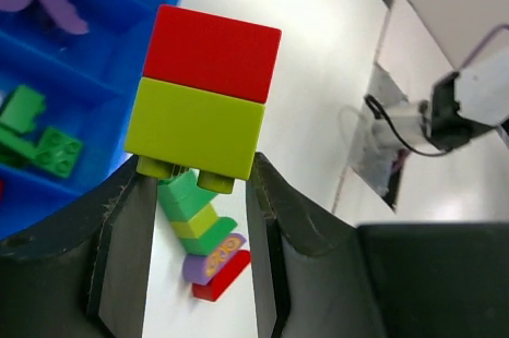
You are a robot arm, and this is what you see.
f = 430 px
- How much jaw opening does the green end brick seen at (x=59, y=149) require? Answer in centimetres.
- 3.2 cm.
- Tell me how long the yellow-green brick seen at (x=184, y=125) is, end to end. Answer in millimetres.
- 31 mm.
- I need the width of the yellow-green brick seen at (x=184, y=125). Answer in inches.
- 0.7 in.
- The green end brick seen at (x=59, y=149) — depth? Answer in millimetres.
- 330 mm.
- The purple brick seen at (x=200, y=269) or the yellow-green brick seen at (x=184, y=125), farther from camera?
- The purple brick.
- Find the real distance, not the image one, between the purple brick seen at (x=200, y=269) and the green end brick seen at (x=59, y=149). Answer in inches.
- 6.6 in.
